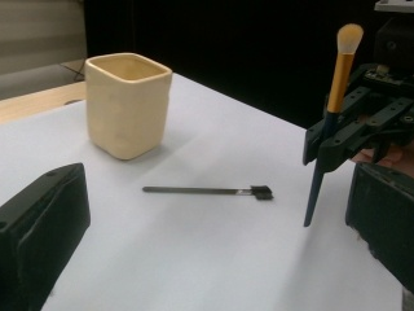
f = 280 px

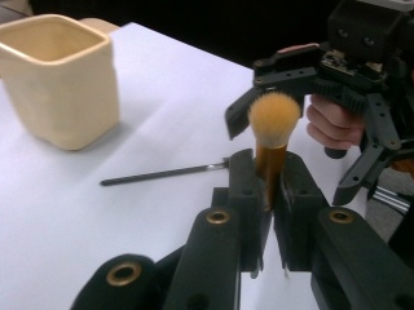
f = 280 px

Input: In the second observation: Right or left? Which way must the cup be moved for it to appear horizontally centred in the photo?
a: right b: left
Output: a: right
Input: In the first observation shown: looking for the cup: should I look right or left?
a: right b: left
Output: b: left
